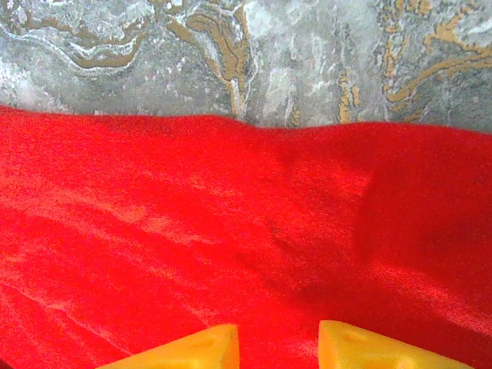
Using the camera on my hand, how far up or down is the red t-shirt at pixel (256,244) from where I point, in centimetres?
Up: 2.0 cm.
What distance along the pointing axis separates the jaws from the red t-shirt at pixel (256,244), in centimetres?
1.6 cm.
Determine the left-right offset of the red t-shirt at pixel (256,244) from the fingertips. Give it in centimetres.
Left: 0.7 cm.
